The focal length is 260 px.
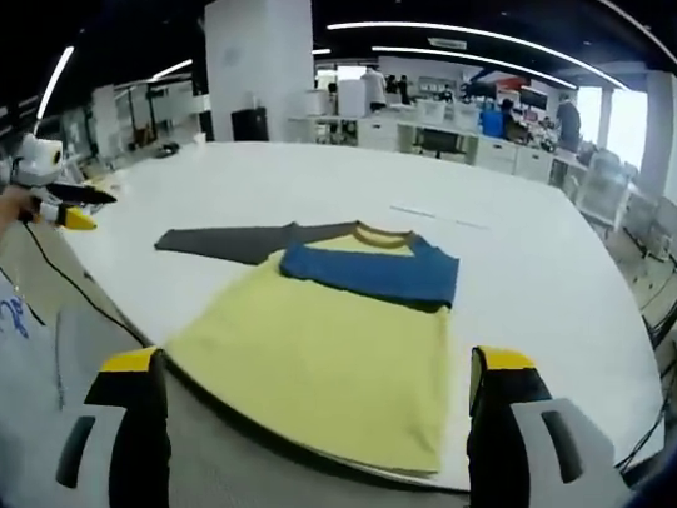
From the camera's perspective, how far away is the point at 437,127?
2.127 meters

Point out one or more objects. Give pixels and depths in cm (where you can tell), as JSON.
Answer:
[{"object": "black cable", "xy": [85, 292]}, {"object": "white table", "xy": [523, 273], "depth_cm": 44.4}, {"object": "long-sleeved shirt", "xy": [335, 335], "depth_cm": 34.6}]

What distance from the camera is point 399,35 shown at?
182.74 inches

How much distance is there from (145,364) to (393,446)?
25.0 centimetres

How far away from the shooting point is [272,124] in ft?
8.902

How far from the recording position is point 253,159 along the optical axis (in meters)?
1.077

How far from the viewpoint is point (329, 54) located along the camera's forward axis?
5.553 meters

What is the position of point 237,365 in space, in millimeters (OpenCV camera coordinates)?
(-125, 144, 296)

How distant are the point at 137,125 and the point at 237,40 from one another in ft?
12.650

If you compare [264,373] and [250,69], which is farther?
[250,69]

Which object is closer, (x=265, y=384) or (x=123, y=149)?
(x=265, y=384)

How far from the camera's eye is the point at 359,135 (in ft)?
7.953

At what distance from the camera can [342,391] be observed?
277mm

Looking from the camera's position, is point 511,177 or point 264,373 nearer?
point 264,373

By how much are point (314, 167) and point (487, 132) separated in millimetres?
2038

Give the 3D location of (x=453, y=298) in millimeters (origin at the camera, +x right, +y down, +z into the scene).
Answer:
(181, 71, 384)

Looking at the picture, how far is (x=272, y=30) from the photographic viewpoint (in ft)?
6.864

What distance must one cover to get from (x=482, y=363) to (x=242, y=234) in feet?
1.791
